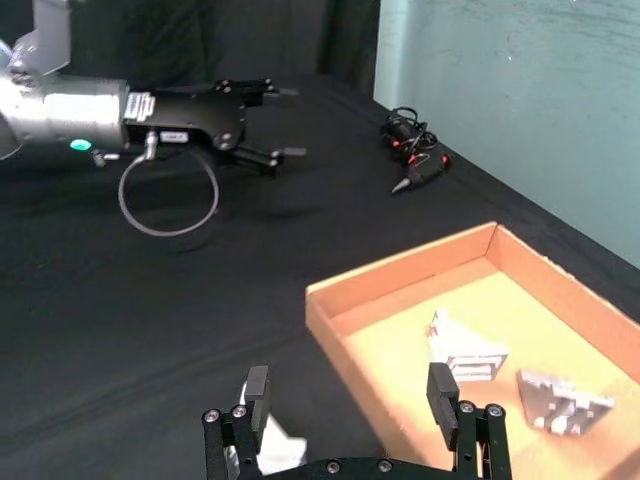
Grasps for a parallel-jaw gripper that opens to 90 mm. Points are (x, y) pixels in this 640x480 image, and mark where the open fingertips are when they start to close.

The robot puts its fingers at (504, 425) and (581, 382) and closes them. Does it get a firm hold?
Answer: Yes

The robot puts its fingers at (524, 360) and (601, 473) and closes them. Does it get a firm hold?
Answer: No

